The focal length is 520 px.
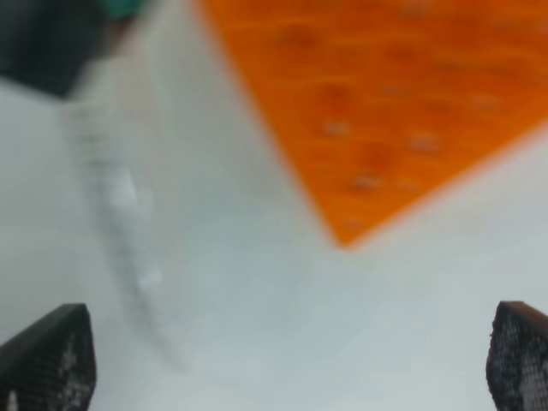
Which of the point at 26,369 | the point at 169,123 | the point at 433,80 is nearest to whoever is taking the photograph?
the point at 26,369

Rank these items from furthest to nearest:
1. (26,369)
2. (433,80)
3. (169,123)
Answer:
(169,123), (433,80), (26,369)

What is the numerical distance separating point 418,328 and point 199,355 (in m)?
0.125

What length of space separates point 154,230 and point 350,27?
0.161m

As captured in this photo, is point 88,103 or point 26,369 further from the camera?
point 88,103

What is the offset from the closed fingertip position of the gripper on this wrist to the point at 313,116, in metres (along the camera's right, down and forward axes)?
(0.017, -0.077, 0.150)

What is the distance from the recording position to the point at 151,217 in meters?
0.318

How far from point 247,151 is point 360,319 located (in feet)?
0.390

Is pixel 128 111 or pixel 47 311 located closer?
pixel 47 311

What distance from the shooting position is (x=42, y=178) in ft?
1.095

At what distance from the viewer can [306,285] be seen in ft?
0.984

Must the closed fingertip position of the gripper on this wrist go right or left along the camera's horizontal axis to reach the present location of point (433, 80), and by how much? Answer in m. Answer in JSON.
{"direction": "right", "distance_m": 0.074}

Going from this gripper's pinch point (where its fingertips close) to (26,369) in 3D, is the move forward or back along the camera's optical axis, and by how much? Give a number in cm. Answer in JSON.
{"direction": "back", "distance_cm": 2.3}

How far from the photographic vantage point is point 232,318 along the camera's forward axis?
0.302m

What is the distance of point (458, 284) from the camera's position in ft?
0.958

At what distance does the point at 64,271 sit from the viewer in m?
0.325

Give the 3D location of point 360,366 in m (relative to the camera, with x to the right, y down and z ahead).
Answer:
(0.048, 0.090, 0.294)

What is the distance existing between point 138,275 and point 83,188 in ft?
0.222

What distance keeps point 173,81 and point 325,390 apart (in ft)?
0.674

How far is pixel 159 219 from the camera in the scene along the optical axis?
1.039ft

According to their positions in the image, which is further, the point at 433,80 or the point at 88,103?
the point at 88,103

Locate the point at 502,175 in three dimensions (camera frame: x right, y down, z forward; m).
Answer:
(0.126, -0.017, 0.293)

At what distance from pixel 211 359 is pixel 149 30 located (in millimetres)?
205

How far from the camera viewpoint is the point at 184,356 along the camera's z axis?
302mm

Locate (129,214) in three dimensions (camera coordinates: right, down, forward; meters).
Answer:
(-0.090, 0.005, 0.321)

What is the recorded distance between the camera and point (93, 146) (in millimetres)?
329

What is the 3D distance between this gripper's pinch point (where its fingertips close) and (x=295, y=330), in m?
0.183
